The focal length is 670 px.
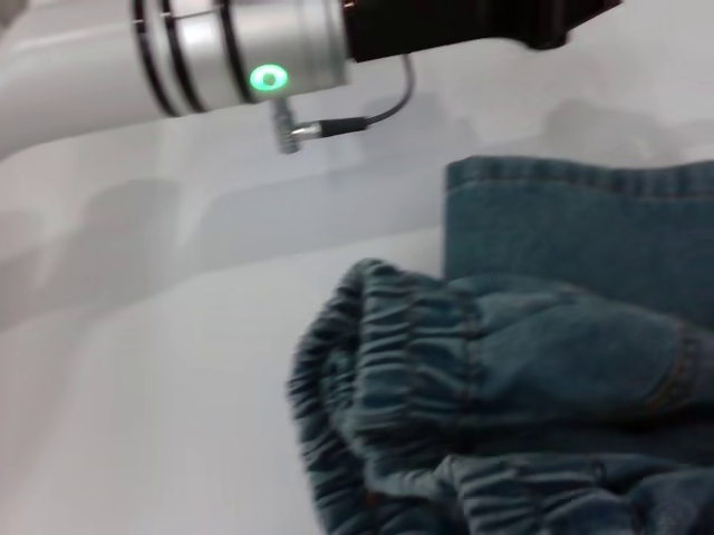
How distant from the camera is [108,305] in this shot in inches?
14.82

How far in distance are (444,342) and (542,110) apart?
24.4 centimetres

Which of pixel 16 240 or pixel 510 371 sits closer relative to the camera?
pixel 510 371

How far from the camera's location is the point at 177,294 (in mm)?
374

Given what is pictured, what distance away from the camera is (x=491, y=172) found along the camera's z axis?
1.048ft

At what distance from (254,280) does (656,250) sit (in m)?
0.204

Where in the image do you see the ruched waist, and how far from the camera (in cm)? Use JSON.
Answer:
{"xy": [446, 357], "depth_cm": 22.1}

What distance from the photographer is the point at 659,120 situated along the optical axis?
39.7 cm

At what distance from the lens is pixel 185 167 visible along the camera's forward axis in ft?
1.429

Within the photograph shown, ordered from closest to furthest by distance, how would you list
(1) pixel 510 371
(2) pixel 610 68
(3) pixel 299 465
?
1. (1) pixel 510 371
2. (3) pixel 299 465
3. (2) pixel 610 68

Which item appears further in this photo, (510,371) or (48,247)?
(48,247)

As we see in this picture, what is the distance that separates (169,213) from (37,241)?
0.081 metres

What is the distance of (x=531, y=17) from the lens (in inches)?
10.23

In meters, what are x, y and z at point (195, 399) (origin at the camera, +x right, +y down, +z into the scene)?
(-0.083, 0.064, 0.334)

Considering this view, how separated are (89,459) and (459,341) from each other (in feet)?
0.660

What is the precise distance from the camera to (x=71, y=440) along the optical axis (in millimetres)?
331

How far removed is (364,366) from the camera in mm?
219

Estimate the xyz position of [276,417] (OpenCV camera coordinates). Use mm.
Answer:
(-42, 71, 322)
